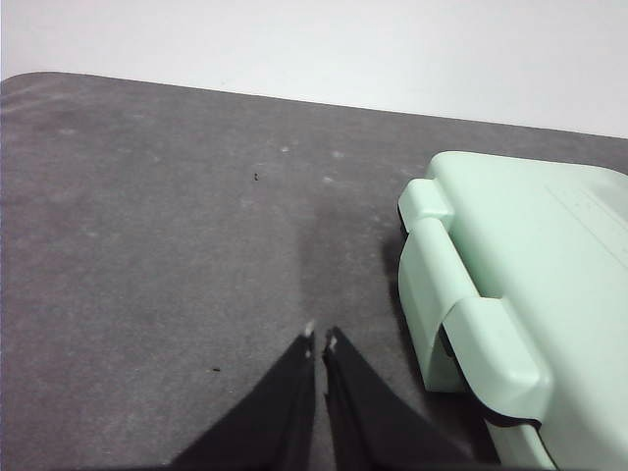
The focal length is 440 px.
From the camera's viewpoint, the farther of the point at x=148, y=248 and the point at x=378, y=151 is the point at x=378, y=151.
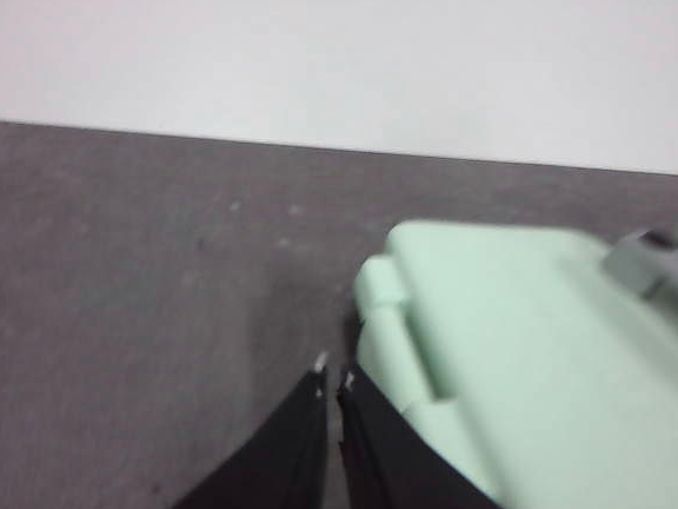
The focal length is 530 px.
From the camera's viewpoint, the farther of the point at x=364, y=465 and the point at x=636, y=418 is the point at x=636, y=418.
